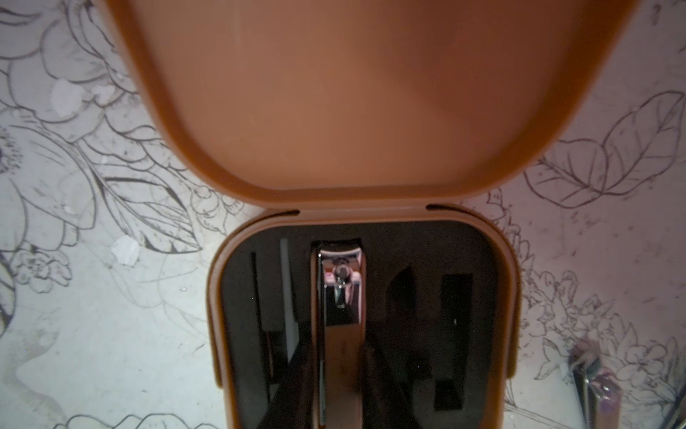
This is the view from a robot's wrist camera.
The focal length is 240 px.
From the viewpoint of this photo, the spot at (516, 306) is 8.8 cm away.
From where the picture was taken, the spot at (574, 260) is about 10.2 cm away.
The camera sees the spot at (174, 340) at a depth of 10.7 cm.
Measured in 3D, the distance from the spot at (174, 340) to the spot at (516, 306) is 14.1 cm.
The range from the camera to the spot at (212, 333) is 8.9 cm.
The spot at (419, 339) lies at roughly 9.3 cm from the camera.
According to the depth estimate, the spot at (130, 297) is 10.3 cm from the camera.
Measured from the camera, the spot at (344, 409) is 8.8 cm away.
